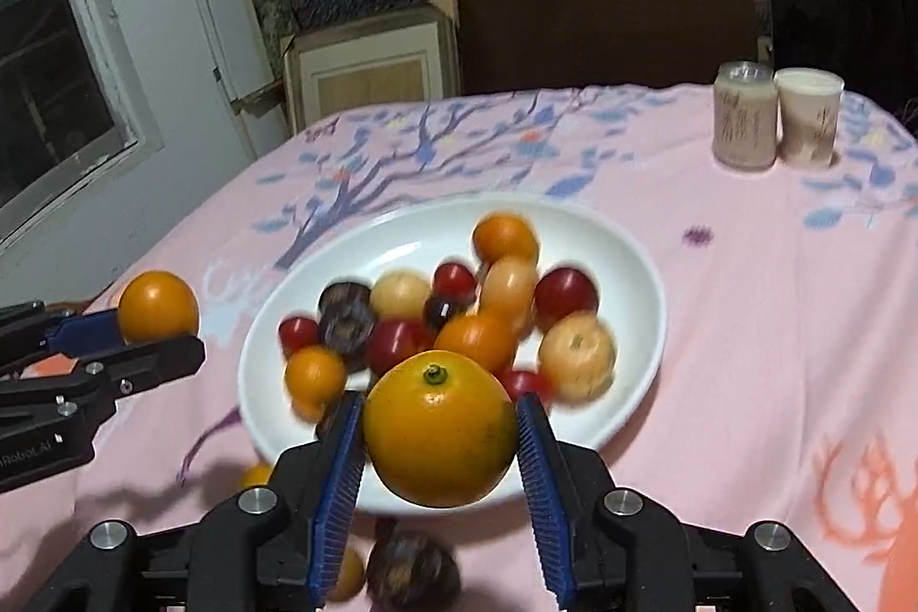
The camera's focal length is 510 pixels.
camera to the yellow fruit at (437, 421) distance pls
1. 19.0 cm
2. 10.2 cm
=> 2
Looking at the yellow fruit at (437, 421), how wide is it?
1. 7.0 cm
2. 1.6 cm
3. 14.8 cm
4. 3.3 cm
=> 4
Depth of the white plate from the viewer?
1. 171.9 cm
2. 39.5 cm
3. 358.5 cm
4. 82.4 cm
=> 2
